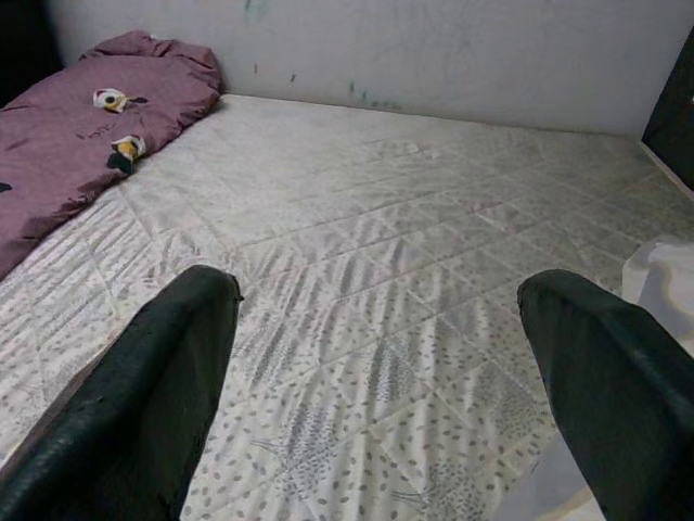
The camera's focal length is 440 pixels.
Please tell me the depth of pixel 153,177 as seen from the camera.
921 mm
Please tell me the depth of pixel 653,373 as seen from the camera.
64 mm
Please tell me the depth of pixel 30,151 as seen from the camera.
939 mm
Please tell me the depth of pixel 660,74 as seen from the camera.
1113 mm
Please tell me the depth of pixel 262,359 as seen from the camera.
547 mm
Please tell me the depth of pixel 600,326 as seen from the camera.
74 mm
